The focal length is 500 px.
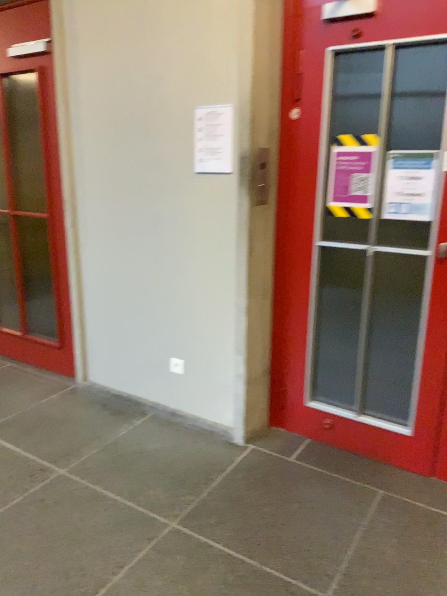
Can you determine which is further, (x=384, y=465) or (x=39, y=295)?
(x=39, y=295)

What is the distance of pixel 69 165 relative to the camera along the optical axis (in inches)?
117

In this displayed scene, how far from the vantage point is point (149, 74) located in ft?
8.24

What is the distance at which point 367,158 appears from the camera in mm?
2311

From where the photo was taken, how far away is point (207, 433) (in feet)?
9.00

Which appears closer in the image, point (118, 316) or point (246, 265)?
point (246, 265)

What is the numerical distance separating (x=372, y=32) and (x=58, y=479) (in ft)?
8.01

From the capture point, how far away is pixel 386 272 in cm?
450

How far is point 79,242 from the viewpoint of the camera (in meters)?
3.04

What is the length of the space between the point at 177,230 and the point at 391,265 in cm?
260

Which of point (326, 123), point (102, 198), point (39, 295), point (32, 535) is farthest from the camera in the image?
point (39, 295)

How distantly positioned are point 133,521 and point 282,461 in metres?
0.80

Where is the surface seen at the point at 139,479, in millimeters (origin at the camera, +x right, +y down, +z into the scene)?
(-389, 883, 2330)

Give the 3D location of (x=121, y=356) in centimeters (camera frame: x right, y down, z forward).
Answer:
(-62, 40, 305)

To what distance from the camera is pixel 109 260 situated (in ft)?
9.63

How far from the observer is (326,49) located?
7.30 ft

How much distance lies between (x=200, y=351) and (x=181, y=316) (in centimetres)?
22

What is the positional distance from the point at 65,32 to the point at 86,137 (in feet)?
1.86

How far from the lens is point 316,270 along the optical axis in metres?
2.52

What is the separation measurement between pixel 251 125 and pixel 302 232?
0.58 m

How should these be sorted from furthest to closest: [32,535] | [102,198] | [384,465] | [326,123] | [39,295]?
1. [39,295]
2. [102,198]
3. [384,465]
4. [326,123]
5. [32,535]

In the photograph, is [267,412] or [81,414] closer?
[267,412]

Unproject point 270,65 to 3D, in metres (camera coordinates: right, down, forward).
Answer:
(0.21, -1.02, 2.24)
